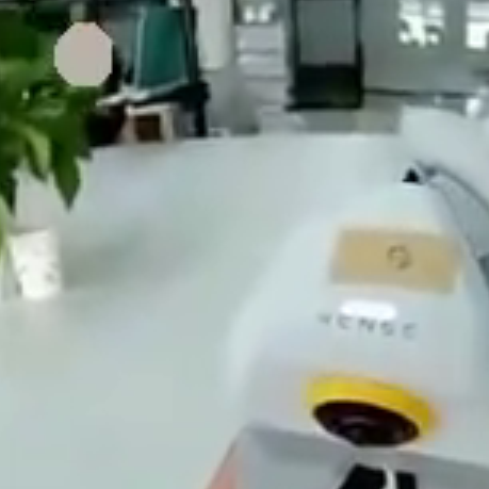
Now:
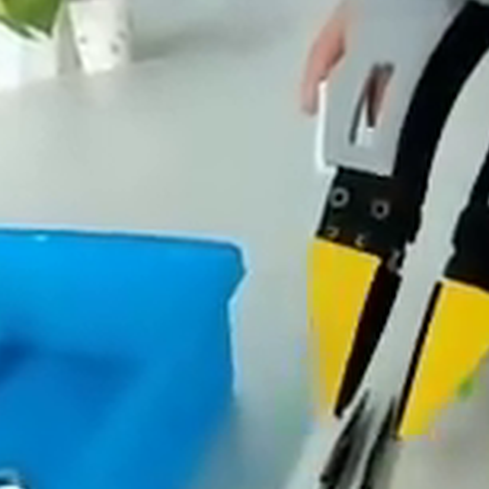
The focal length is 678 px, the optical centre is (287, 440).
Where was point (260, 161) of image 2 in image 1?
[181, 414]
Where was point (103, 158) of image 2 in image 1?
[52, 411]
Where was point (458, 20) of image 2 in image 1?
moved
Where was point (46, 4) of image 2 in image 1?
out of view
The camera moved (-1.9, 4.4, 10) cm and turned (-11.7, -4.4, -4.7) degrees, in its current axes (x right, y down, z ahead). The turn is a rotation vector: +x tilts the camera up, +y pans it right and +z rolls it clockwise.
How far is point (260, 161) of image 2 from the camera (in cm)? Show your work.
Same point in image 1: (181, 414)
Lens distortion: too large to triangulate
Depth ≈ 38.6 cm
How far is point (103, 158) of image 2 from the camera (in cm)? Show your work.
Same point in image 1: (52, 411)
Lens distortion: too large to triangulate
Depth ≈ 40.8 cm
